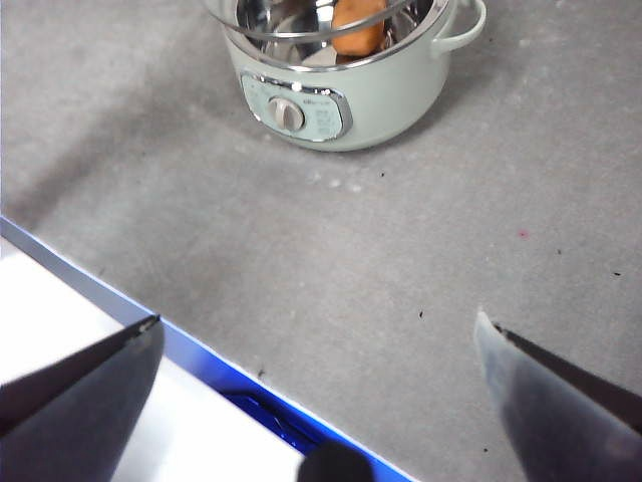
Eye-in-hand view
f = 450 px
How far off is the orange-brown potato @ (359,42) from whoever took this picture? approximately 0.485 m
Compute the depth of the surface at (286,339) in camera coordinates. approximately 0.437 m
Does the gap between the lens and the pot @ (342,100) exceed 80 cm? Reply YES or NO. NO
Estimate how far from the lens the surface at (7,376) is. approximately 0.459 m
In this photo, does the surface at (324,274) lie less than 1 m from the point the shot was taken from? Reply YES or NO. YES
